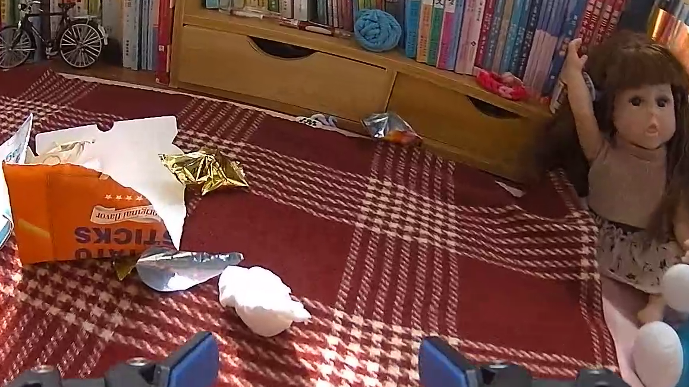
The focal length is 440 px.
The span of the white tissue at x=256, y=294 from edge to edge is 0.032 m.
The estimated depth of the gold foil wrapper at x=210, y=170 from the camera is 0.334 m.
From the lens, the white tissue at x=256, y=294 is about 0.241 m away.
The doll at x=642, y=143 is at a depth of 0.321 m.
